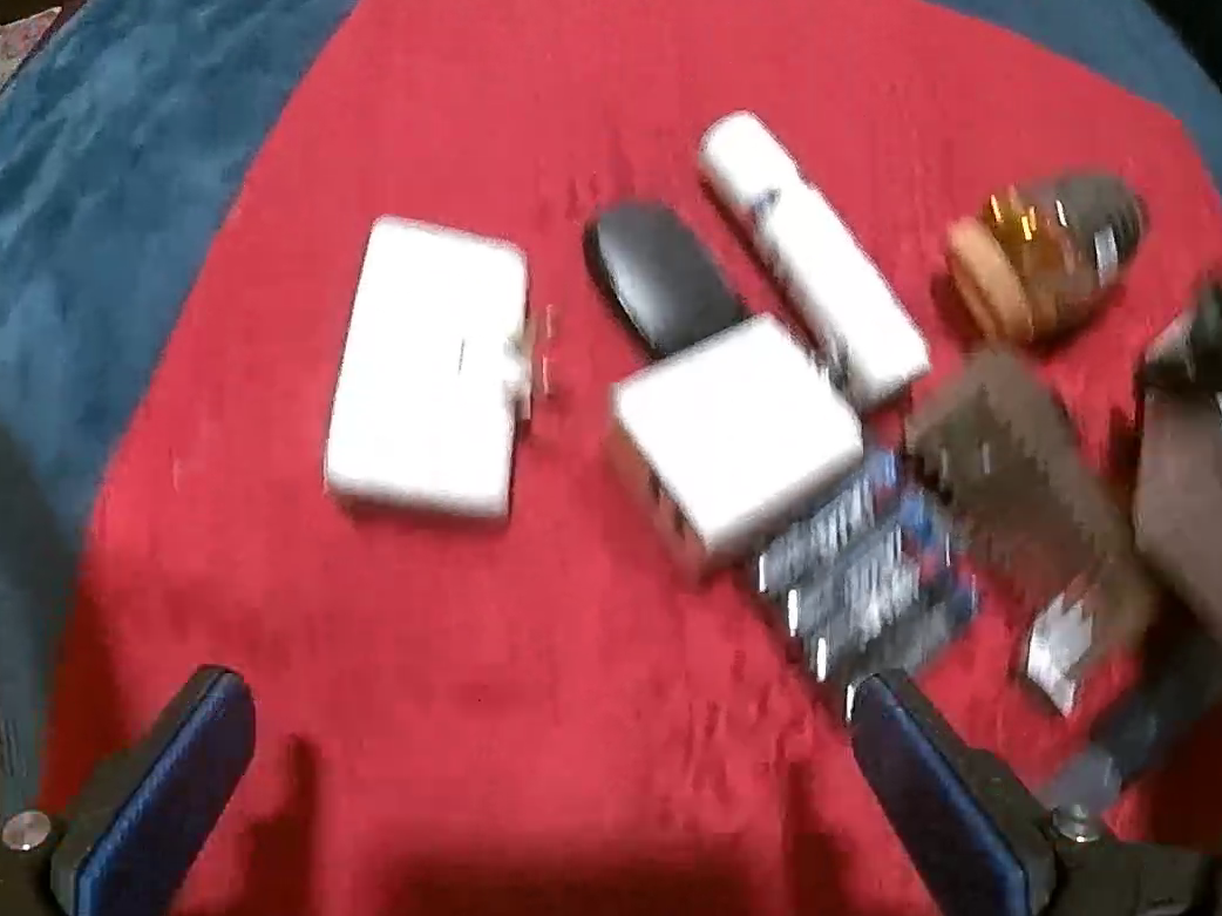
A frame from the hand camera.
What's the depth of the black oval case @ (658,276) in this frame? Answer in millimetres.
180
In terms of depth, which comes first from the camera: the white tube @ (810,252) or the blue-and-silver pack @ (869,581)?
blue-and-silver pack
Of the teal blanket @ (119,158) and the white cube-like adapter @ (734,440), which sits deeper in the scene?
teal blanket
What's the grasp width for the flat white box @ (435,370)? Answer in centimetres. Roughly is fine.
4
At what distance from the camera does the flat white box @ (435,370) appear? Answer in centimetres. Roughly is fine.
16
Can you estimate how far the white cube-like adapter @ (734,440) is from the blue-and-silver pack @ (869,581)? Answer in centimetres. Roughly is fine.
5
